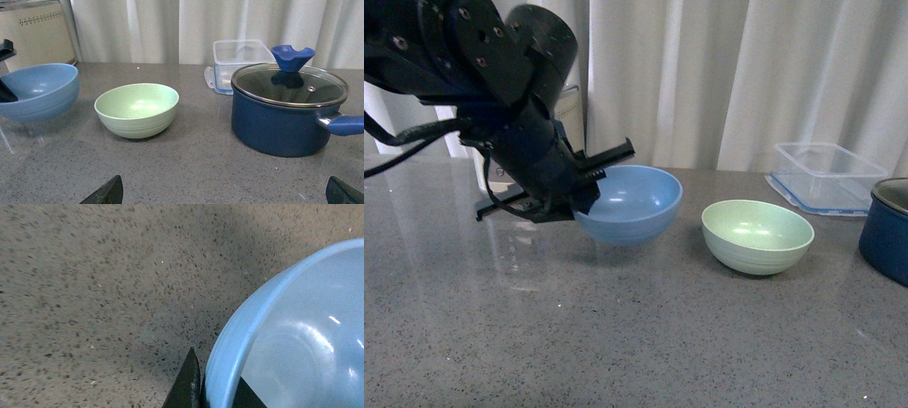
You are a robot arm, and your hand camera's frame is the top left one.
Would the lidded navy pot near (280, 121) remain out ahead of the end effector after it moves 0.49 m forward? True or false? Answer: False
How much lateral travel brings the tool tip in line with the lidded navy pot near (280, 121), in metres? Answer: Right by 0.098 m
